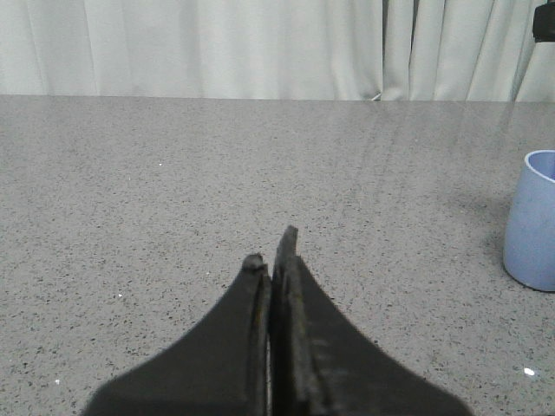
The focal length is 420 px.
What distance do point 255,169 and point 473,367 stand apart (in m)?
0.33

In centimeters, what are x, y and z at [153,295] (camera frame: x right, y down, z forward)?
(-10.1, 8.6, 34.6)

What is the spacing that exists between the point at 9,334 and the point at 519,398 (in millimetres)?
352

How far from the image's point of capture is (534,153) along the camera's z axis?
0.37 metres

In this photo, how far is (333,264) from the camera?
0.39m

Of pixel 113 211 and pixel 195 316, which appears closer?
pixel 195 316

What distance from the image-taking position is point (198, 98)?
0.79m

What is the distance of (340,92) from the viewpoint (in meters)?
0.82

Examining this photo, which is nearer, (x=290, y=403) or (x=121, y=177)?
(x=290, y=403)

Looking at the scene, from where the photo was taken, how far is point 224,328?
7.5 centimetres

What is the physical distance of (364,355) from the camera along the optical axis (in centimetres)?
6.8

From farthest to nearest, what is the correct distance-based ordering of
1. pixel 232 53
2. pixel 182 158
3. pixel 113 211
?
pixel 232 53 > pixel 182 158 > pixel 113 211

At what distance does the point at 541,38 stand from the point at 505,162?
11.05 inches

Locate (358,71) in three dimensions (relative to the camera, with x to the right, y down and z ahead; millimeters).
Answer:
(152, -222, 806)

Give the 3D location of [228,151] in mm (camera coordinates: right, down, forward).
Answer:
(-70, -53, 594)

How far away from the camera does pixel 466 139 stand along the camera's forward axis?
0.67 m

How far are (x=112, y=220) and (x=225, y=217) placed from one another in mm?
114

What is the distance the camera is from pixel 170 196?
1.577ft

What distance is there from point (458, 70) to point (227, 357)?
34.17 inches

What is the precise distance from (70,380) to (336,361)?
27.3 centimetres

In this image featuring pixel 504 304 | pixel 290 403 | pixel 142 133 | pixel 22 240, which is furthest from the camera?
pixel 142 133

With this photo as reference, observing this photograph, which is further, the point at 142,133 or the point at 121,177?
the point at 142,133

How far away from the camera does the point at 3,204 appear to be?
0.45 meters
